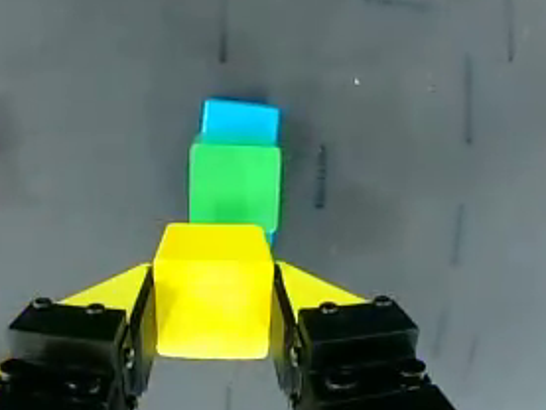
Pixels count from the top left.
Verify: the blue cube @ column 241, row 123 has smaller depth from the camera than the surface at column 300, row 60. True or false?
true
Tell me: the green cube @ column 237, row 186 or the yellow cube @ column 211, row 276, which is nearer the camera?
the yellow cube
Which is at less depth: the surface at column 160, row 156 or the surface at column 489, row 243?
the surface at column 160, row 156
the depth at the surface at column 133, row 95? (in cm)
around 18.0 cm
Estimate the distance from the camera to the surface at column 314, row 324. (in cm)
around 8.0 cm
